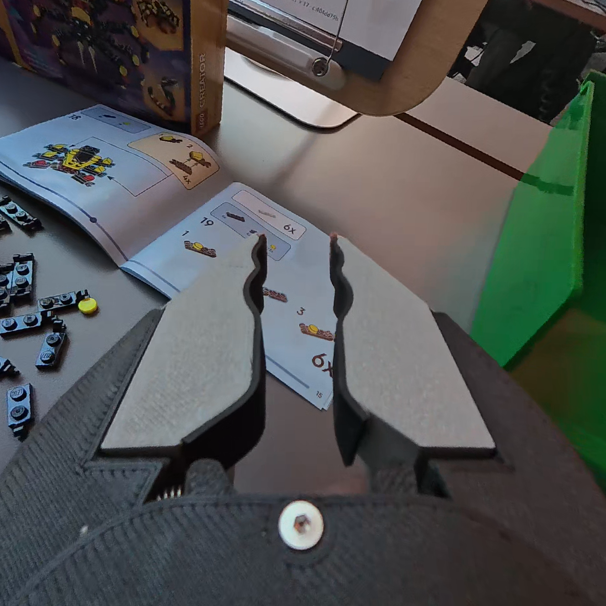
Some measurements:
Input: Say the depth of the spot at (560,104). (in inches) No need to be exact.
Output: It's roughly 58 inches from the lens.
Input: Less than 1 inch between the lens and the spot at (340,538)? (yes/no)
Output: No.
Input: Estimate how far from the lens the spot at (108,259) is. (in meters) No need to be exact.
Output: The camera is 0.20 meters from the spot at (108,259).
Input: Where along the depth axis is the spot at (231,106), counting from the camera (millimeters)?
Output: Estimated at 312 millimeters.
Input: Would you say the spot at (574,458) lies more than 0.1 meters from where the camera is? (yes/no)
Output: No.
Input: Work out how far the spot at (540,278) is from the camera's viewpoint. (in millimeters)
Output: Around 152 millimeters.
